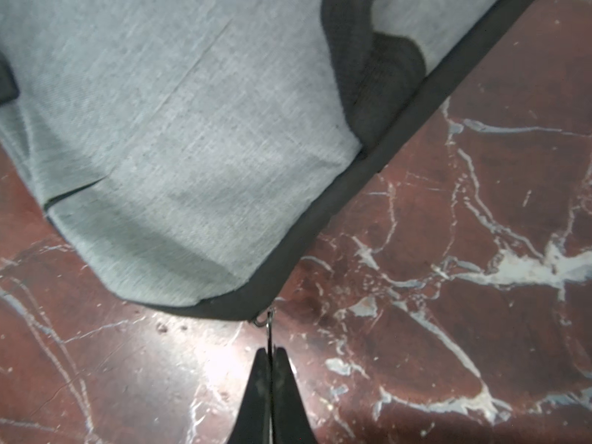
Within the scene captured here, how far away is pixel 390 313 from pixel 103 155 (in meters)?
0.160

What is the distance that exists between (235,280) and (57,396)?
0.125 m

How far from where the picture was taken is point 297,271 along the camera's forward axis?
13.2cm

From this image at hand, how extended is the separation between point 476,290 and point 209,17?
0.567 feet

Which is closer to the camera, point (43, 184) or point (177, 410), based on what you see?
point (43, 184)

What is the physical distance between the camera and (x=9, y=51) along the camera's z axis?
0.333 feet

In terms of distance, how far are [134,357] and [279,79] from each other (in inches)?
6.00

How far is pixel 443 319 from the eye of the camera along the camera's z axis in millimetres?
136

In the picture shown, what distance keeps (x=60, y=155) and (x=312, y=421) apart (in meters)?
0.178

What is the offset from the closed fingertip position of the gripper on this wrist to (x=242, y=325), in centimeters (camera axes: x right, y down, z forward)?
(-2.0, 0.2, 3.6)

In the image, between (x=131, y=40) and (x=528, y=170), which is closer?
(x=131, y=40)

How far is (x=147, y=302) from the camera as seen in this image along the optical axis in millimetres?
106

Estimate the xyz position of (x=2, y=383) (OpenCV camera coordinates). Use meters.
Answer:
(-0.170, 0.087, 0.127)

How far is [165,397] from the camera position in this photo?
0.130 meters

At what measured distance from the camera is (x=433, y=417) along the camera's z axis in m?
0.136

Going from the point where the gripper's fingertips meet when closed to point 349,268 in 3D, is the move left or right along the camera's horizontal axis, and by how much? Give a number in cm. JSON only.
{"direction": "right", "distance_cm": 3.7}

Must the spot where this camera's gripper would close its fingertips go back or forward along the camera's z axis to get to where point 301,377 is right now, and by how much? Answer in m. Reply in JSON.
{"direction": "forward", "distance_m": 0.038}

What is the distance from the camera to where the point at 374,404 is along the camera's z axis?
135mm

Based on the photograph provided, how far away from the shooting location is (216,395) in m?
0.131

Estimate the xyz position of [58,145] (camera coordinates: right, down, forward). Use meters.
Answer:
(-0.116, -0.035, 0.109)

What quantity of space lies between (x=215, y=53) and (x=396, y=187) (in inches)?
4.09

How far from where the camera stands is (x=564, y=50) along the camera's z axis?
138 mm

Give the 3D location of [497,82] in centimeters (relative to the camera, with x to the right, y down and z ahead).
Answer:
(10.1, -6.6, 13.6)

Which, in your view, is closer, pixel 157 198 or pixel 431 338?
pixel 157 198

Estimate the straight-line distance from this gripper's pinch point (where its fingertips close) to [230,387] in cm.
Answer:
5.5
